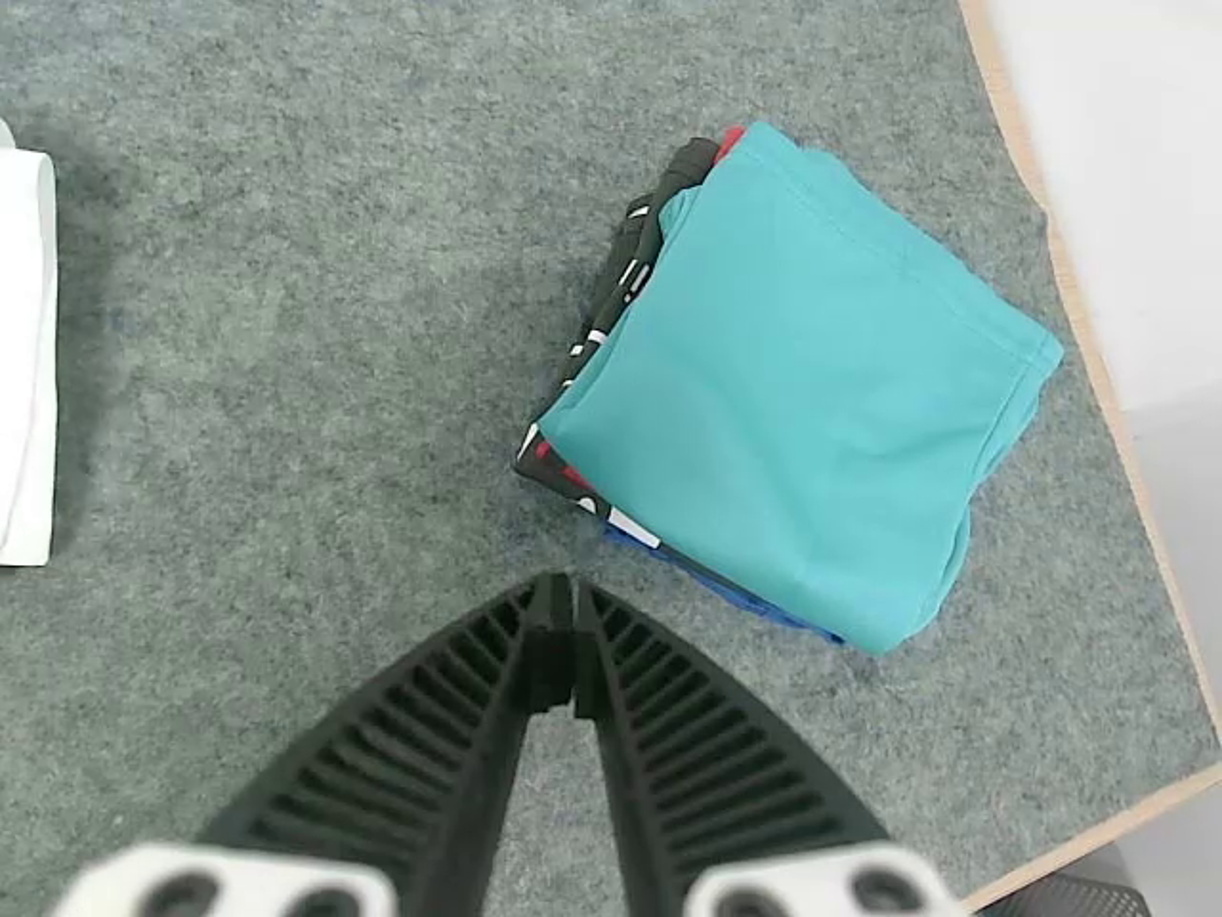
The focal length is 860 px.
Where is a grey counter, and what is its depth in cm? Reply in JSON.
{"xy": [289, 191], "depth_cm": 32.6}
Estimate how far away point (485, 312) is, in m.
0.34
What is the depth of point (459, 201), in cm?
35.1
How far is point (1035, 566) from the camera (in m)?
0.42
